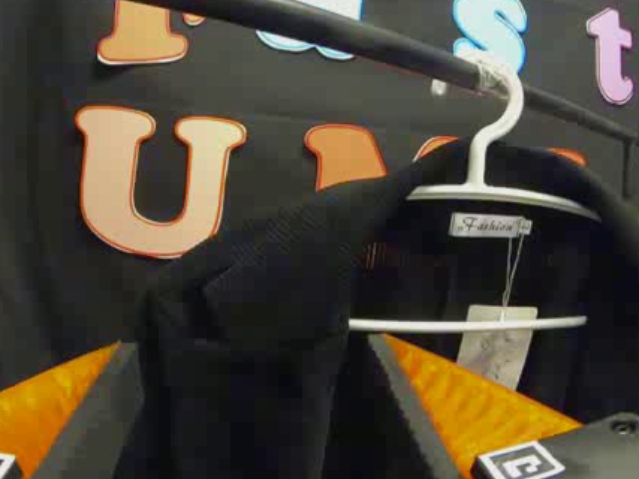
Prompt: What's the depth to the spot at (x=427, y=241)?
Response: approximately 11.9 inches

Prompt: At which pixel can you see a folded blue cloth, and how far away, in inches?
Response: not visible

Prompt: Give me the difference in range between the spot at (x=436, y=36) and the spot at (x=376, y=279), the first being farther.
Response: approximately 22.6 inches

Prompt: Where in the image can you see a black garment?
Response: (x=270, y=362)

